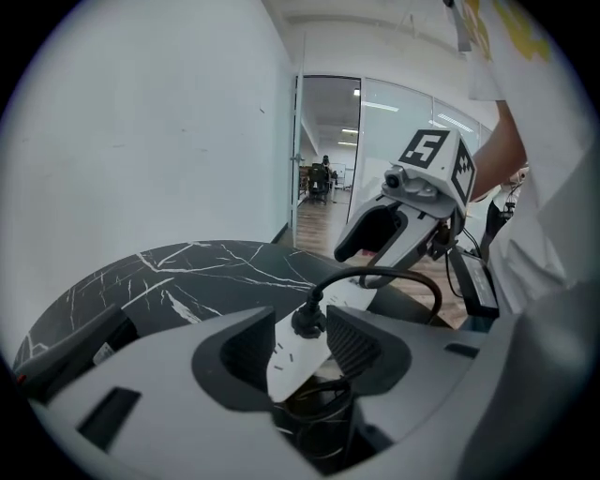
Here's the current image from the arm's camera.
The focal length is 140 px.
Question: How far is the point at (x=224, y=313) from where the picture was taken (inches)?
Answer: 6.1 inches

Question: Point to the black plug.
Answer: (x=307, y=320)

Question: From the camera's viewpoint, is the point at (x=215, y=284) closer in than the point at (x=205, y=144)? Yes or no?
Answer: Yes

